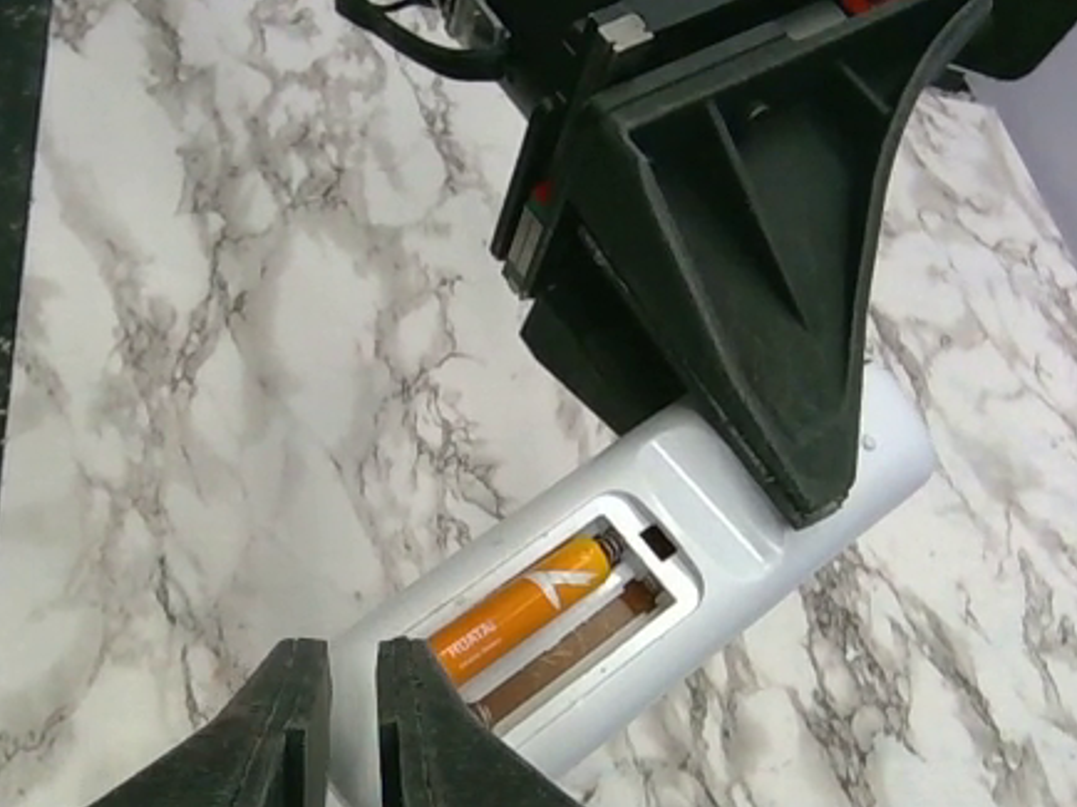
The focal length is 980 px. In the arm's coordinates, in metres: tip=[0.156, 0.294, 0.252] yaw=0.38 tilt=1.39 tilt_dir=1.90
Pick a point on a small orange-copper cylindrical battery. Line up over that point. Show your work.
Small orange-copper cylindrical battery: pixel (576, 567)
Spot straight below the gripper: (322, 710)
Error right in the image: about 0.043 m
Error up in the image: about 0.025 m
Image right, in the arm's axes = (cos(yaw), sin(yaw)) = (cos(0.38), sin(0.38)) = (0.929, 0.371)
Image up, in the arm's axes = (-sin(yaw), cos(yaw)) = (-0.371, 0.929)
Move = error right * image right + error up * image up = 0.043 * (0.929, 0.371) + 0.025 * (-0.371, 0.929) = (0.031, 0.039) m
Goal = tip + move = (0.156, 0.294) + (0.031, 0.039) = (0.187, 0.333) m
Distance to move = sqrt(0.031^2 + 0.039^2) = 0.050 m
Lined up before the move (within 0.02 m)? 0.050 >= 0.02, so no
